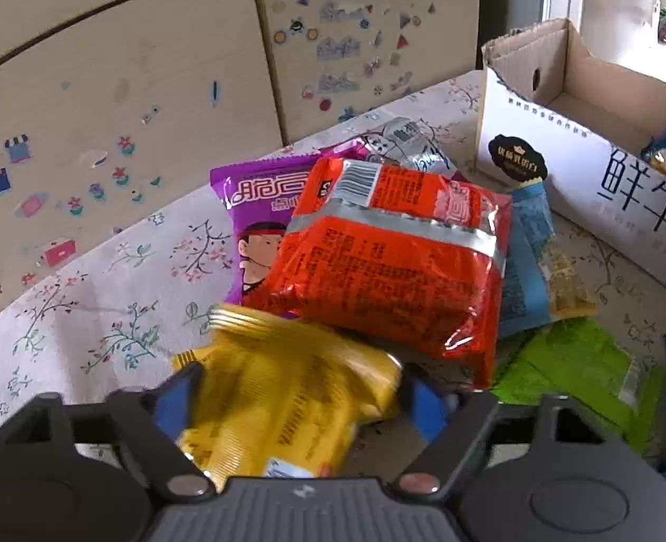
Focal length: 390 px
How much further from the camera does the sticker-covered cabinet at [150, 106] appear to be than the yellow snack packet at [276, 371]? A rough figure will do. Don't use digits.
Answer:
eighty-nine millimetres
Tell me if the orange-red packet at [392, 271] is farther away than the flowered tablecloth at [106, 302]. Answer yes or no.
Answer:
no
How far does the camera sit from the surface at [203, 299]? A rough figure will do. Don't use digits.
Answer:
two hundred three millimetres
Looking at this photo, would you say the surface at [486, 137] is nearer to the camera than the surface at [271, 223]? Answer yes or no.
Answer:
no
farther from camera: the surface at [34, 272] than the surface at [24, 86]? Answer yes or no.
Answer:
yes
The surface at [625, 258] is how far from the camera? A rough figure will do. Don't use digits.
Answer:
one hundred ninety millimetres
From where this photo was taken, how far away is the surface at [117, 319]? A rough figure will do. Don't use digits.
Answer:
two hundred millimetres
